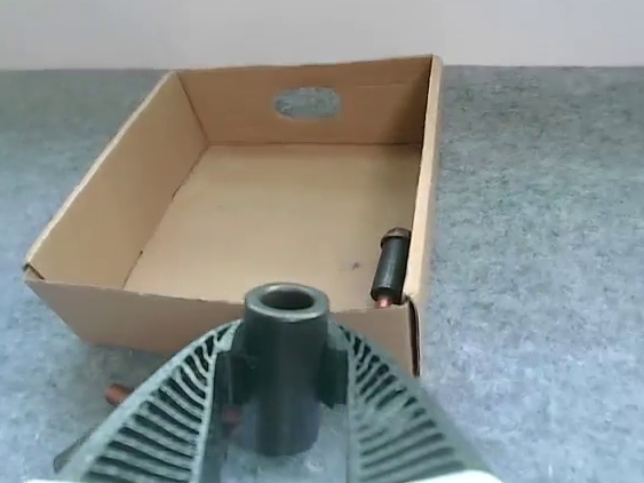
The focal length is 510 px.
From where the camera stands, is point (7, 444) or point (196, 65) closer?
point (7, 444)

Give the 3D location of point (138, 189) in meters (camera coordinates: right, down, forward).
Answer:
(-0.114, -0.033, 0.328)

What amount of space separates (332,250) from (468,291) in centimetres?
8.6

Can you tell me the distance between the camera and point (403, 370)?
0.106 m

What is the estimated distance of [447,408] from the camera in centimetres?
23.3

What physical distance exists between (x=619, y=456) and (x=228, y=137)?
0.318 meters

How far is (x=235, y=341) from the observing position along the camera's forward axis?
0.378 ft

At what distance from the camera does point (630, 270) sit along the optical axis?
0.854 feet

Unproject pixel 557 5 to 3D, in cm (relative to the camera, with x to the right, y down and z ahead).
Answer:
(17.0, -17.0, 36.6)

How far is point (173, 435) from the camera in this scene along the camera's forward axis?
0.290 feet

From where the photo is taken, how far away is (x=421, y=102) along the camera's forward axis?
0.328 metres

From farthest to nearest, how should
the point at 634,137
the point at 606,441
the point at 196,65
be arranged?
1. the point at 196,65
2. the point at 634,137
3. the point at 606,441

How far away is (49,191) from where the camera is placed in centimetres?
42.6

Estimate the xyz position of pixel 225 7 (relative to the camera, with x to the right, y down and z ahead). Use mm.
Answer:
(-82, -200, 446)

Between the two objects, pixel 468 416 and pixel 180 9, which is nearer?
pixel 468 416

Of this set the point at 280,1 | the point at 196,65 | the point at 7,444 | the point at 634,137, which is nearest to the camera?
the point at 7,444

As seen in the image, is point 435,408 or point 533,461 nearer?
point 435,408

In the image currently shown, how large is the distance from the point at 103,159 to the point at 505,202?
233 mm

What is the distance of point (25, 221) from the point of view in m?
0.405

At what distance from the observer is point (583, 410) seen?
0.220 metres

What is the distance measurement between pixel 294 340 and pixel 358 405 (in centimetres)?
2.0

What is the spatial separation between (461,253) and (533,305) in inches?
1.93

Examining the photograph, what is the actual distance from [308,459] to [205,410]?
0.152 meters
